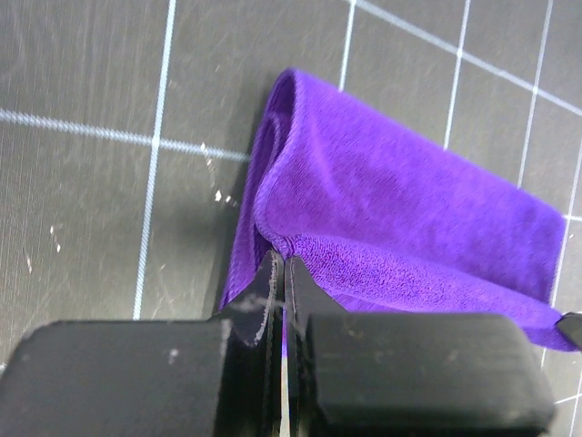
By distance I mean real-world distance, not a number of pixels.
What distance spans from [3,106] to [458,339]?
0.184 metres

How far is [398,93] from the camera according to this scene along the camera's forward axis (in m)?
0.246

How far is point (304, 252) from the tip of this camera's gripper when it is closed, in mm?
10

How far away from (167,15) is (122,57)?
0.102ft

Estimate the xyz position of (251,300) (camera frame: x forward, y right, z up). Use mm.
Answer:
(94, -11, -21)

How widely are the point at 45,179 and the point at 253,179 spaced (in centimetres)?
9.6

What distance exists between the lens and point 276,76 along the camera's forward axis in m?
0.201

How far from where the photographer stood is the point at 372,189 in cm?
22.3

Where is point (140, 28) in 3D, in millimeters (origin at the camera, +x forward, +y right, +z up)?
(166, -71, 90)

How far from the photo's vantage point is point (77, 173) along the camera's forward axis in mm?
160

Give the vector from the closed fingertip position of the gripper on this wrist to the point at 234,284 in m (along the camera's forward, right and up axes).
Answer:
(0.044, -0.028, -0.016)

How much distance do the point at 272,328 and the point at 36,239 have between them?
0.130 metres

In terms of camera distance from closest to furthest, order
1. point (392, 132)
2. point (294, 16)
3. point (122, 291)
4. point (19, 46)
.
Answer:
point (19, 46), point (122, 291), point (294, 16), point (392, 132)

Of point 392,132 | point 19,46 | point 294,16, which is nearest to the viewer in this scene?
point 19,46

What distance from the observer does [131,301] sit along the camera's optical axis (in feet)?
0.582

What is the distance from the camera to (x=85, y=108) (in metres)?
0.159

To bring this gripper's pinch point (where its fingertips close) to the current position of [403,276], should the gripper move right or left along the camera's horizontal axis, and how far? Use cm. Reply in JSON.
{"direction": "right", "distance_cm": 5.8}

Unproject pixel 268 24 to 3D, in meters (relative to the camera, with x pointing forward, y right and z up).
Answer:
(0.196, -0.013, 0.108)

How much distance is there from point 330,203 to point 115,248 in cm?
11.6

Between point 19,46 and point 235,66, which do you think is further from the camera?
point 235,66

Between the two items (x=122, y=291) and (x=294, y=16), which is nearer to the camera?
(x=122, y=291)

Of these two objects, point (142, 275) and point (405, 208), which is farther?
point (405, 208)

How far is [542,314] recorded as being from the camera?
272 millimetres

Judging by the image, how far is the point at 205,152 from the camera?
0.187 m

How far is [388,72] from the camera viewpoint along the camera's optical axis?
0.788 ft

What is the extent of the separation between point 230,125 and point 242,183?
3.2cm

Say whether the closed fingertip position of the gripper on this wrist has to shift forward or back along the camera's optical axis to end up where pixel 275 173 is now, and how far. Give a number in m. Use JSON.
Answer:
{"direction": "forward", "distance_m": 0.024}
